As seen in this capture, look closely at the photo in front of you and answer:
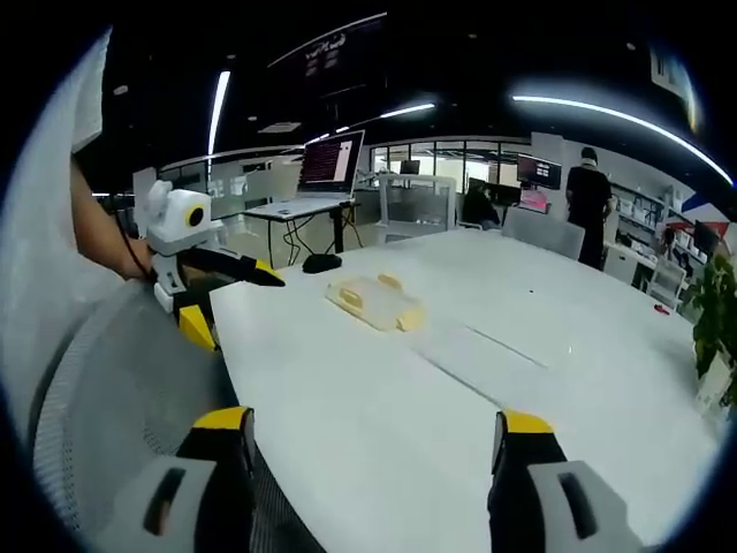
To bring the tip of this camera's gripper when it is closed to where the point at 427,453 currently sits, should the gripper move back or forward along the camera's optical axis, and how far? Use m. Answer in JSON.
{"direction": "forward", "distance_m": 0.057}

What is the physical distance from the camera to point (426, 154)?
446.6 cm

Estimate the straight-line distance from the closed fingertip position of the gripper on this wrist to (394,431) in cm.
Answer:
11.4

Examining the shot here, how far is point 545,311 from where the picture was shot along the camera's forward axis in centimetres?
39.0

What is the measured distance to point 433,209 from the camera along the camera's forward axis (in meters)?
1.278

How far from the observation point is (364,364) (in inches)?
11.71

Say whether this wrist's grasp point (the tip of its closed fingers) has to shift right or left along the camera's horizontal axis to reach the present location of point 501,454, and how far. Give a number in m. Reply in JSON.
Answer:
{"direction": "right", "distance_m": 0.036}

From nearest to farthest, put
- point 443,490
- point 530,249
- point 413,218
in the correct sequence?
1. point 443,490
2. point 530,249
3. point 413,218

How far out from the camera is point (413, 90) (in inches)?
110.74

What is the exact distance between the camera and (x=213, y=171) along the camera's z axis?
154.80 inches

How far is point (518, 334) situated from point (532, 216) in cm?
92.4

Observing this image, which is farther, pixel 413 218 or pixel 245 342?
pixel 413 218

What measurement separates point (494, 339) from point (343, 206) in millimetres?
562

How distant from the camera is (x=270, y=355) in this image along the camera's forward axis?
1.016 feet

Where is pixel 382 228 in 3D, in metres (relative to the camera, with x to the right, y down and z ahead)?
(0.080, -0.396, 1.439)

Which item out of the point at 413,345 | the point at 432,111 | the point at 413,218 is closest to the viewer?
the point at 413,345

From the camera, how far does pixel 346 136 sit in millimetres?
694

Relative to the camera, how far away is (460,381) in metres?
0.264

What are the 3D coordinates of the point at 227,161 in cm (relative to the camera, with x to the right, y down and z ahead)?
(-304.5, -283.0, 398.7)

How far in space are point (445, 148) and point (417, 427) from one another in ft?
17.318

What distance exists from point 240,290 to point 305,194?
0.530 m

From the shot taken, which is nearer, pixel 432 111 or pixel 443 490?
pixel 443 490

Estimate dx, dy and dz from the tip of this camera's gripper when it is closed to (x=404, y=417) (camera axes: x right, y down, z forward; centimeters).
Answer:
(2.4, 7.1, 9.6)

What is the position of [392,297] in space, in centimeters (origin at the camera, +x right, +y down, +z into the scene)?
(4.1, 0.7, 44.1)

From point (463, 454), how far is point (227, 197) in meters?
5.531

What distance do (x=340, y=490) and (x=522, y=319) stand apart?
0.387 metres

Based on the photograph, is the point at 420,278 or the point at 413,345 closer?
the point at 413,345
